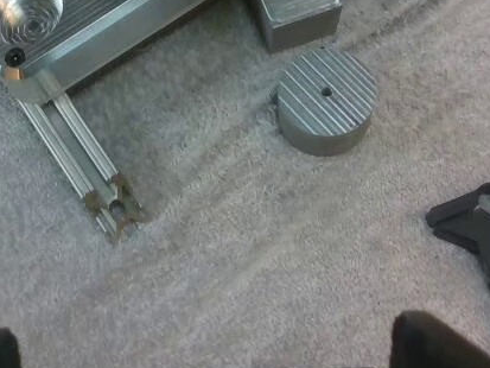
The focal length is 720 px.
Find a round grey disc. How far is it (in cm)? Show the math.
Location: (325, 92)
Endpoints: (312, 153), (339, 51)
Apparent size = √((339 - 312)² + (153 - 51)²) = 106 px
Real size ≈ 5.5 cm
Depth = focal length × real size / apparent size = 720 × 5.5 / 106 = 37.4 cm
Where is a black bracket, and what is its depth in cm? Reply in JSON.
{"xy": [487, 222], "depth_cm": 35.4}
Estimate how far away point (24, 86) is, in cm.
37.0
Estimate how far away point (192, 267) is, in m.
0.373
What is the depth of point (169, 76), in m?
0.414
